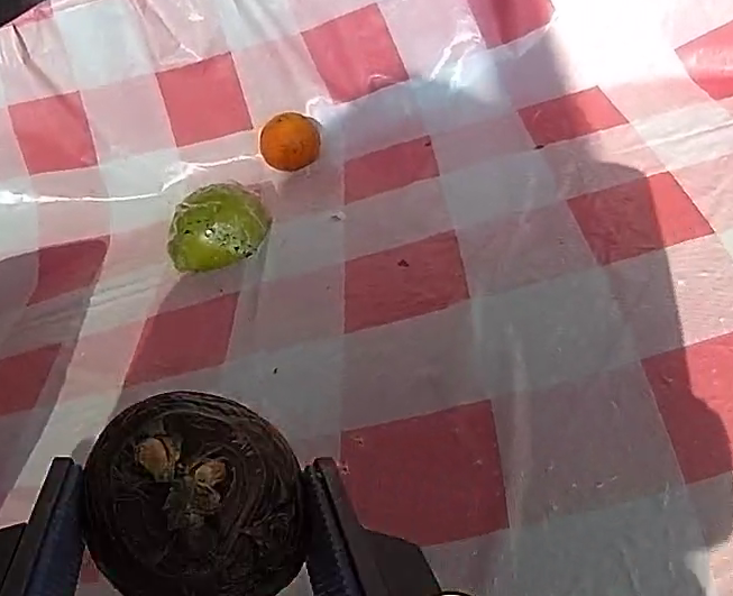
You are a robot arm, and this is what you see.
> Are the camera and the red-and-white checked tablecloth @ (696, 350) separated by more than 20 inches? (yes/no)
no
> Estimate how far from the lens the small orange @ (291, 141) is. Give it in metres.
The camera is 0.429 metres from the small orange @ (291, 141).
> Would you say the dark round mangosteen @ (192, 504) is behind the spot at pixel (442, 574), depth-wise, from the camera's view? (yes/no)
no
